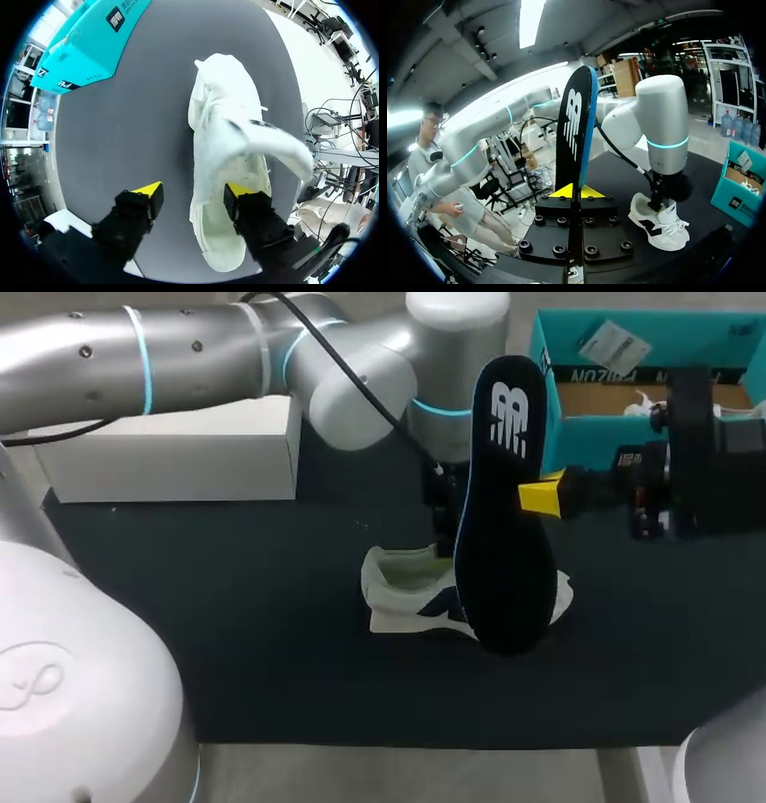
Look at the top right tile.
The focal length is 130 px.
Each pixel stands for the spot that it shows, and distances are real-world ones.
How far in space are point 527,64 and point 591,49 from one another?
8.686 feet

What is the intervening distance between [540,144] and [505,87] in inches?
103.04

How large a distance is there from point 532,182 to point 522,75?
4021mm

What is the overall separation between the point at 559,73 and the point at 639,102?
5148 millimetres

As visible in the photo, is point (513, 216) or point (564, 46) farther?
point (564, 46)

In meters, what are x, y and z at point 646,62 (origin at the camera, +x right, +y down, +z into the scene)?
(1.856, -2.107, 2.542)

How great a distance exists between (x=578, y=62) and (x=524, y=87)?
8.176 ft

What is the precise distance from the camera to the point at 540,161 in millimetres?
3060

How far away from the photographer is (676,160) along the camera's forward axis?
18.6 cm

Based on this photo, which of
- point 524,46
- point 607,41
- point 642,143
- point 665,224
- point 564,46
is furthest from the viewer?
point 564,46

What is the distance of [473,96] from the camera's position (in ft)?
11.343

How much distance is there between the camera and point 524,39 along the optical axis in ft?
4.779

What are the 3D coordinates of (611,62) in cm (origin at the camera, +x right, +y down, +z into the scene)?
(133.3, -301.1, 410.1)

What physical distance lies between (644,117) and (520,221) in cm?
194.4

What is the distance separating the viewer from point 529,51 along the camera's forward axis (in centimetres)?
349.7

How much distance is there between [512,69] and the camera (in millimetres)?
3824

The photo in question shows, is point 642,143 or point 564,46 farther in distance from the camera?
point 564,46

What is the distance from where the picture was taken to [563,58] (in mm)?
4427

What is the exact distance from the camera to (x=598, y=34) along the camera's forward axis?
3.201m

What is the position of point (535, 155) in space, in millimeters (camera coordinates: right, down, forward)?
(-1254, 468, 3570)

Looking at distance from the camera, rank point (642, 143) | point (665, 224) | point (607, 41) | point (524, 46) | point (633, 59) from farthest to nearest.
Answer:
point (607, 41), point (633, 59), point (524, 46), point (642, 143), point (665, 224)

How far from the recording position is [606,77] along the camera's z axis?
4650mm

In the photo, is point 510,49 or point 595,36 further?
point 595,36
